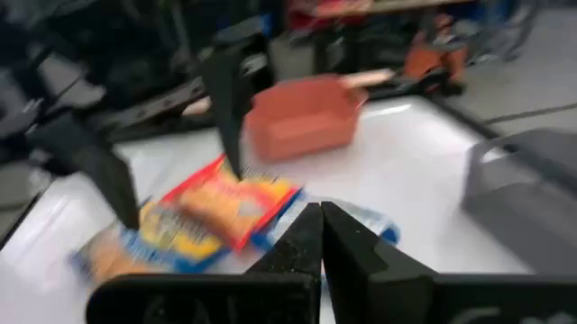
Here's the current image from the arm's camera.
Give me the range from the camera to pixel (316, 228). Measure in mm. The depth is 81mm.
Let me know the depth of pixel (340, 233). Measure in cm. The depth is 7.8cm.
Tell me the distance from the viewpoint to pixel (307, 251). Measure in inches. 2.6in.
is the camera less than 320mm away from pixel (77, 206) no
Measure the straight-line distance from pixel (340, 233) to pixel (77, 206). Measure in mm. Roughly 466mm.
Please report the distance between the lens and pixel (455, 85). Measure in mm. That's 2544mm.
